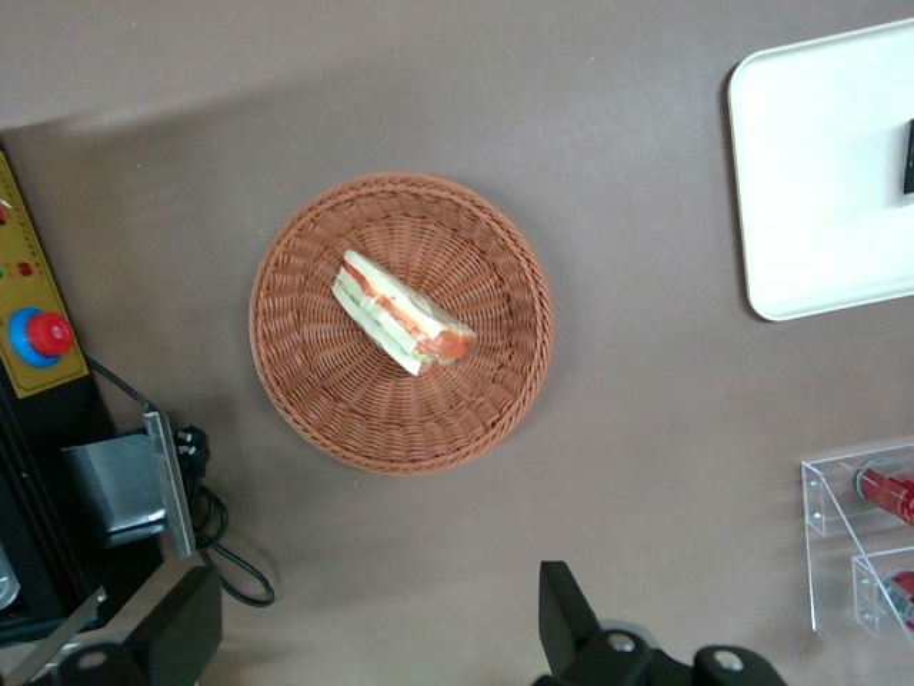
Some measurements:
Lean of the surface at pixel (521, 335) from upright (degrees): 37
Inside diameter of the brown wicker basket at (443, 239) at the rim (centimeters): 27.4
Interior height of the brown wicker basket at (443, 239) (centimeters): 4.3
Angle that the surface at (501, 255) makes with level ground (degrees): 60
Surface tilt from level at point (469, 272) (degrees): 3
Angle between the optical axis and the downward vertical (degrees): 10
